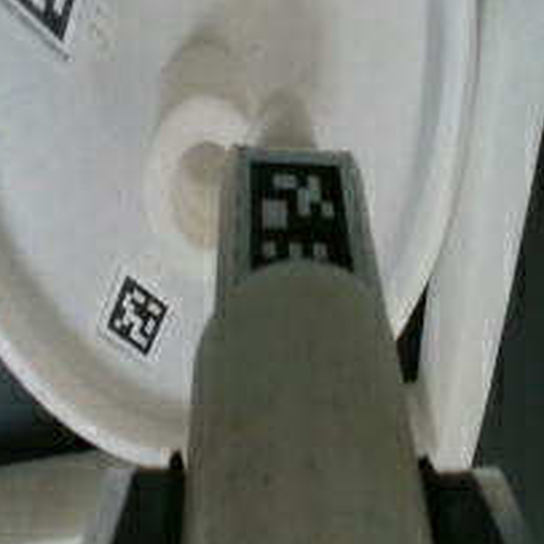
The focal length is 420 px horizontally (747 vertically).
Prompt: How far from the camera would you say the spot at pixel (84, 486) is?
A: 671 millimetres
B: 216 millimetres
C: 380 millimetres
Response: B

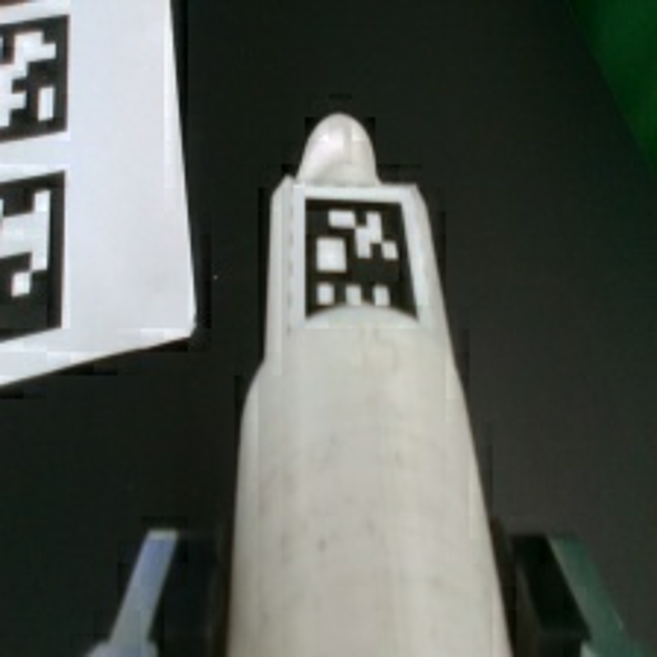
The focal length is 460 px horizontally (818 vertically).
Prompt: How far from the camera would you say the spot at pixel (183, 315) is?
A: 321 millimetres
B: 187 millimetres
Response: B

